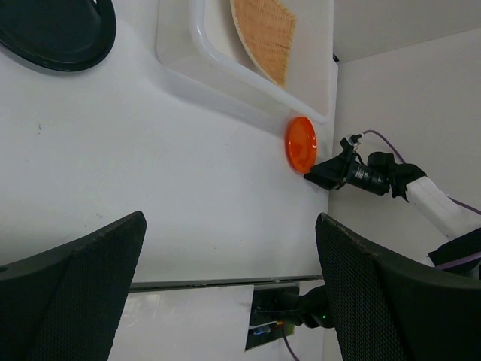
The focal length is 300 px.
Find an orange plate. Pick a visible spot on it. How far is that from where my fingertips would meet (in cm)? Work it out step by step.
Where the fingertips would meet: pixel (228, 216), depth ≈ 14.9 cm
Orange plate: pixel (301, 142), depth ≈ 77.3 cm
Ahead = object depth − fingertip depth = 77.3 − 14.9 = 62.4 cm
Right of the fingertips ≈ 16.6 cm
Down from the fingertips ≈ -12.3 cm
Distance = √(ahead² + right² + down²) = √(62.4² + 16.6² + (-12.3)²) = 65.7 cm
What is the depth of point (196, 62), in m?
0.448
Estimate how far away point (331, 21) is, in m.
0.640
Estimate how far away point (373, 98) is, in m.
0.937
